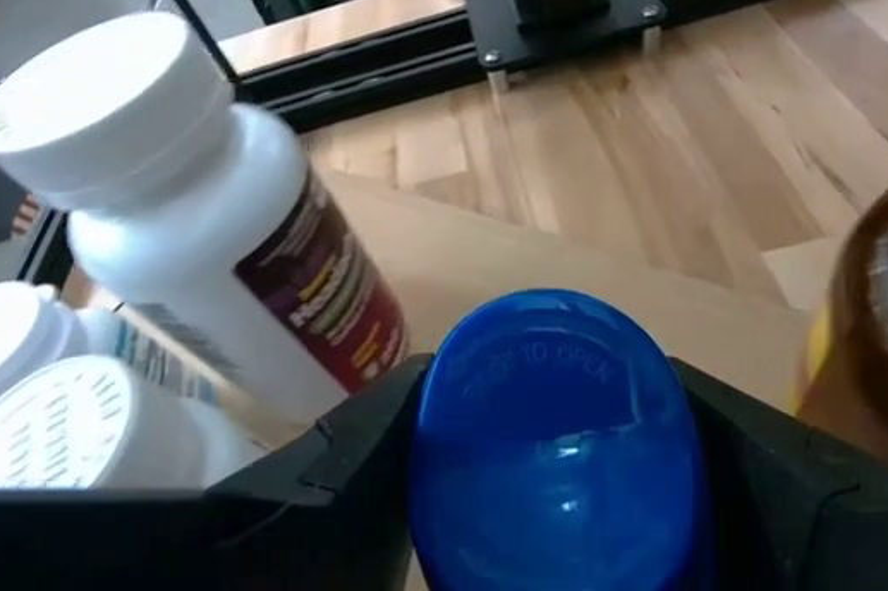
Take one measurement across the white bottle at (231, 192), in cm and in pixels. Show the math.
Actual size ≈ 6.3 cm
Opposite edges: (116, 294), (297, 136)
Size in the image = √((297 − 116)² + (294 − 136)²) = 240 px
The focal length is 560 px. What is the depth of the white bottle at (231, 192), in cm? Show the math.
Distance from the camera = focal length × actual size ÷ size in the image = 560 × 6.3 ÷ 240 = 14.7 cm
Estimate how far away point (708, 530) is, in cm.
7.7
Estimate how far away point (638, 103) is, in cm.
34.6
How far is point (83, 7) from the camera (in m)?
2.93
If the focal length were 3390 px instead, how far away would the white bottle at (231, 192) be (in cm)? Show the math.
Distance from the camera = focal length × actual size ÷ size in the image = 3390 × 6.3 ÷ 240 = 89.0 cm
